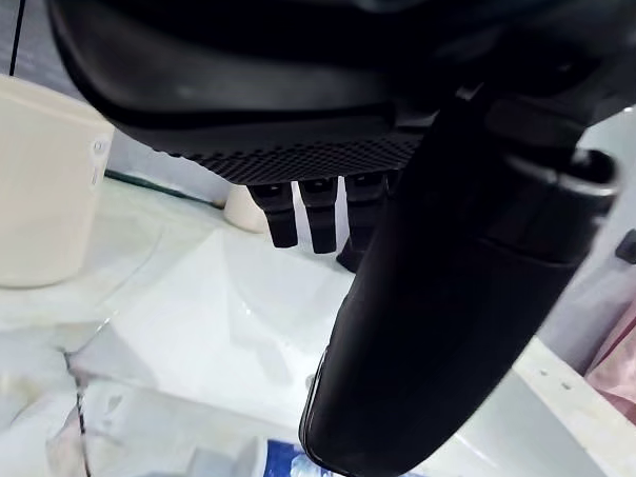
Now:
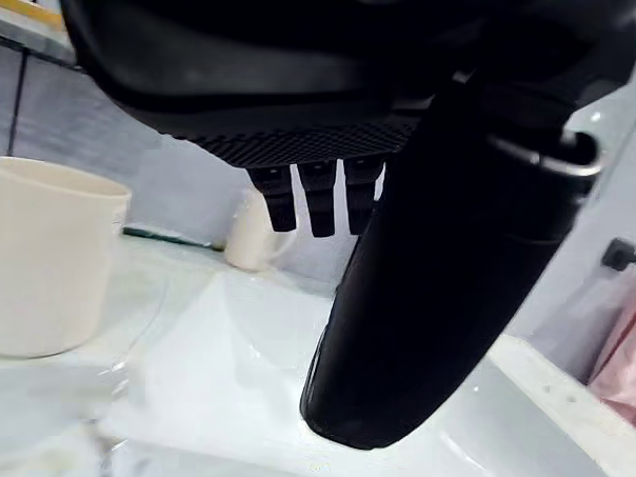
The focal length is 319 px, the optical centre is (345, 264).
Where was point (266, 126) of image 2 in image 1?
on the gripper
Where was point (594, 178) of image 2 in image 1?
on the gripper
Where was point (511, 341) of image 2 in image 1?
hidden
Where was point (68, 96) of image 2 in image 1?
hidden
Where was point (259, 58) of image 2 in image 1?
on the gripper
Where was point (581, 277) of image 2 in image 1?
[591, 266]
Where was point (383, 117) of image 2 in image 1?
on the gripper
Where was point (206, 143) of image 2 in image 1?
on the gripper
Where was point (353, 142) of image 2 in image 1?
on the gripper
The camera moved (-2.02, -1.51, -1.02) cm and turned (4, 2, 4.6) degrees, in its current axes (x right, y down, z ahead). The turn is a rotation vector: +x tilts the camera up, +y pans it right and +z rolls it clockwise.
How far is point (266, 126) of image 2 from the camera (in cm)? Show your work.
In image 1: it moves with the camera, so can't triangulate
Estimated depth ≈ 7.2 cm
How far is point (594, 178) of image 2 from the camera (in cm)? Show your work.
In image 1: it moves with the camera, so can't triangulate
Estimated depth ≈ 5.2 cm
